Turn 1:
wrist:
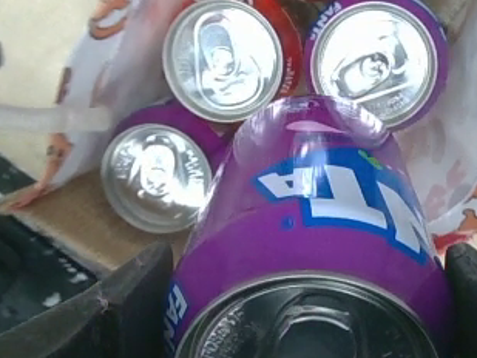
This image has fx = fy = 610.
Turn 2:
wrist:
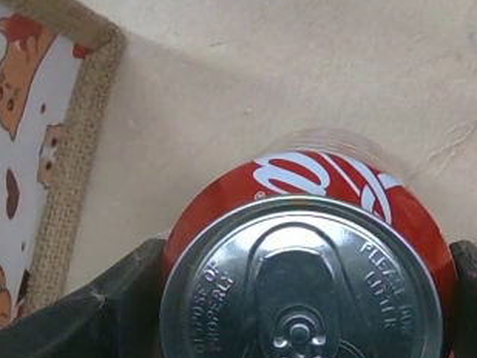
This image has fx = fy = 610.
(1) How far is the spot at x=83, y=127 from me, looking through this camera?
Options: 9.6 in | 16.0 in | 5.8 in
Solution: 9.6 in
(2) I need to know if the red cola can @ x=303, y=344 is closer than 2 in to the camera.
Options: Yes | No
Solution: No
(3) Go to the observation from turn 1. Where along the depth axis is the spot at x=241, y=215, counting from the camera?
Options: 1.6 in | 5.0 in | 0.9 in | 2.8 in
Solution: 5.0 in
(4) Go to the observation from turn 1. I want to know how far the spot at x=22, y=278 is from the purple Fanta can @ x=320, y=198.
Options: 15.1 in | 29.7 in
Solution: 15.1 in
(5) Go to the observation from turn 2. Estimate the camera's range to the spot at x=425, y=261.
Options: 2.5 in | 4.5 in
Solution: 4.5 in
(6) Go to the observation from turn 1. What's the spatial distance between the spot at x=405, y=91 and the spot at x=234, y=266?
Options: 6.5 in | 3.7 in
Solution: 6.5 in
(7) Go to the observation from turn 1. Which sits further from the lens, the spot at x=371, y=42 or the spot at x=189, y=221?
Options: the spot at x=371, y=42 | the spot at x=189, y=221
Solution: the spot at x=189, y=221
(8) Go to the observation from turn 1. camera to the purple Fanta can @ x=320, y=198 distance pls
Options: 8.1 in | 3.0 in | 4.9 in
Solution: 4.9 in
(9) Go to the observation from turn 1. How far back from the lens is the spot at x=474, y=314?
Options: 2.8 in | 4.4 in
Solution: 4.4 in
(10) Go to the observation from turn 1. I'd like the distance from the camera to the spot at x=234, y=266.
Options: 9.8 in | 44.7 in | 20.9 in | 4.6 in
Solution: 4.6 in
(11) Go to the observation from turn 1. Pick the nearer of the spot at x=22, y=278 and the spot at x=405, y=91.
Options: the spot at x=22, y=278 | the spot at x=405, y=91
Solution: the spot at x=405, y=91
